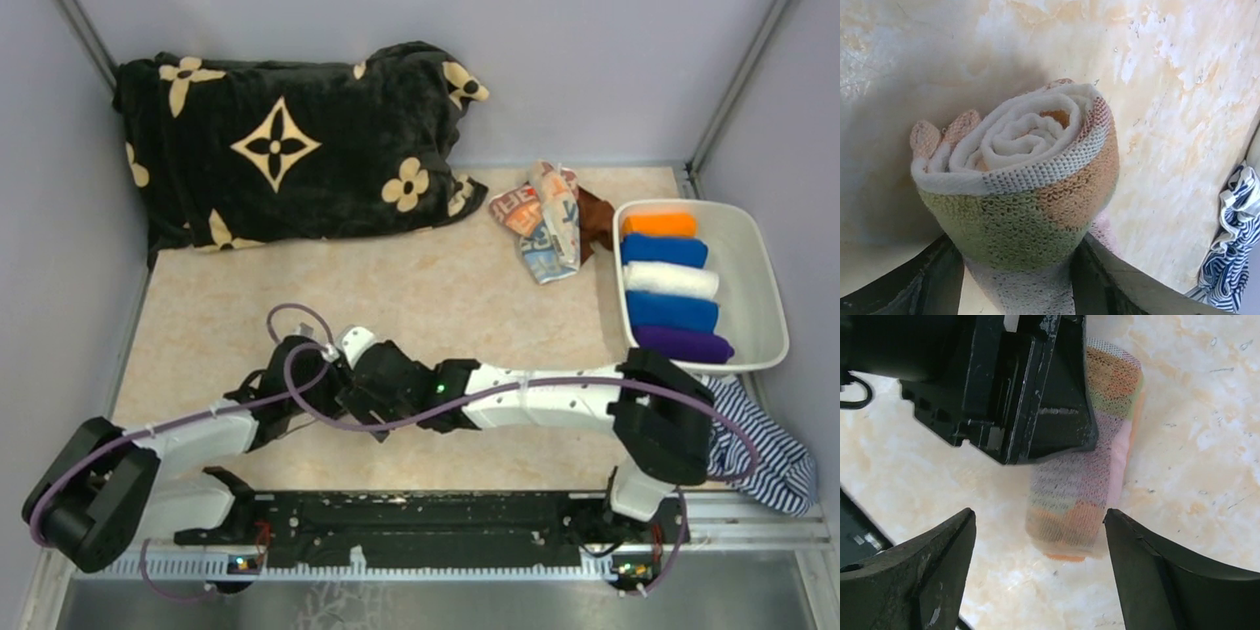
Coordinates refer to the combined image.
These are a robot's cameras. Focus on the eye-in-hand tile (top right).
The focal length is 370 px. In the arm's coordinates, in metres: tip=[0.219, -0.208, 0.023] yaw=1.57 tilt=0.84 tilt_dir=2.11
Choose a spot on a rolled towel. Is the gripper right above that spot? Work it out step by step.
Rolled towel: pixel (1023, 178)
Where the gripper would land: (985, 217)
Offset right in the image ≈ -0.024 m, ignoring height (the point only appears right of the landing spot because of the viewpoint)
Offset up in the image ≈ 0.044 m
Image right, in the arm's axes = (cos(yaw), sin(yaw)) = (cos(1.57), sin(1.57)) = (0.001, 1.000)
Image up, in the arm's axes = (-sin(yaw), cos(yaw)) = (-1.000, 0.001)
Move = offset right × image right + offset up × image up = -0.024 × (0.001, 1.000) + 0.044 × (-1.000, 0.001) = (-0.044, -0.024) m
Target = tip + move = (0.219, -0.208) + (-0.044, -0.024) = (0.175, -0.232) m
Length of the move = √((-0.044)² + (-0.024)²) = 0.050 m
Lined up (within 0.02 m)? 0.050 ≥ 0.02, so no
